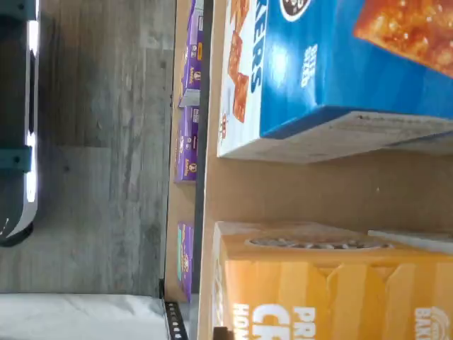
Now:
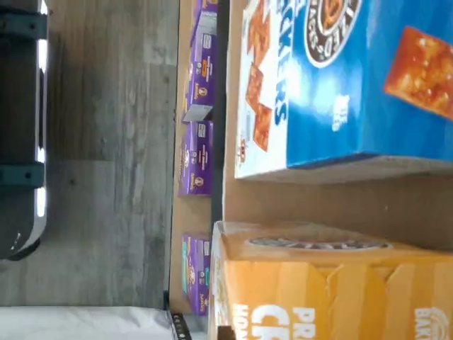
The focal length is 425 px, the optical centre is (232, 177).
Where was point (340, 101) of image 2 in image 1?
[309, 53]
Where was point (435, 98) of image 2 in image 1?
[412, 43]
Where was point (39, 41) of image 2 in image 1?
[29, 22]
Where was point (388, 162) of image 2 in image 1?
[363, 123]
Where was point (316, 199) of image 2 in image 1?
[303, 180]
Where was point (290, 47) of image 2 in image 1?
[266, 5]
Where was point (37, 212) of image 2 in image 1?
[27, 197]
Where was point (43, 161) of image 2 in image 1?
[34, 145]
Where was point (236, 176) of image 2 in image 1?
[218, 155]
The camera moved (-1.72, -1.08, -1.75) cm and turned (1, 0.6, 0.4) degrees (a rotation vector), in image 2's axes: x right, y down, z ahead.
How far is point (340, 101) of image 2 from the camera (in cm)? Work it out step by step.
In image 1: (309, 53)
Lens distortion: small
Corrected for the turn = (309, 53) rotated by (-1, -0.6, -0.4) degrees = (303, 61)
Disparity in y = 61 − 101 = -40 px
Pixels from centre = 61 − 177 = -116 px
Depth = (focal length × move down − pixels from centre × move ahead) ÷ disparity = (425 × (-1.08) − (-116) × (-1.75)) ÷ (-40) = (-459 − 203) ÷ (-40) = -662 ÷ (-40) = 16.6 cm
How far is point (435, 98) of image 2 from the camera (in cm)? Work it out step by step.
In image 1: (412, 43)
Lens distortion: small
Corrected for the turn = (412, 43) rotated by (-1, -0.6, -0.4) degrees = (405, 50)
Disparity in y = 50 − 98 = -48 px
Pixels from centre = 50 − 177 = -127 px
Depth = (focal length × move down − pixels from centre × move ahead) ÷ disparity = (425 × (-1.08) − (-127) × (-1.75)) ÷ (-48) = (-459 − 222.25) ÷ (-48) = -681.25 ÷ (-48) = 14.2 cm
